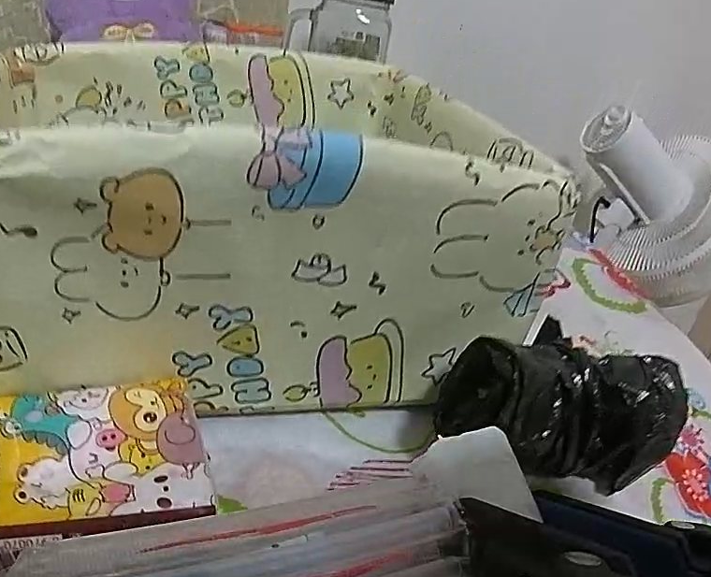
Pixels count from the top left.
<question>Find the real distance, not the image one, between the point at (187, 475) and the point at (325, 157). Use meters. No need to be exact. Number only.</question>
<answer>0.09</answer>
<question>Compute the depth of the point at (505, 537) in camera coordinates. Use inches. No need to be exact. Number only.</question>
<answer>4</answer>
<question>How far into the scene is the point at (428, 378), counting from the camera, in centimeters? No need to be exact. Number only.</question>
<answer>20</answer>
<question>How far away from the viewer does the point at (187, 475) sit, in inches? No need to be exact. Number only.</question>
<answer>5</answer>
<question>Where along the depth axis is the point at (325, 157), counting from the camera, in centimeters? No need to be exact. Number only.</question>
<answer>14</answer>
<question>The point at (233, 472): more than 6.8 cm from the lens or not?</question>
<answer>yes</answer>
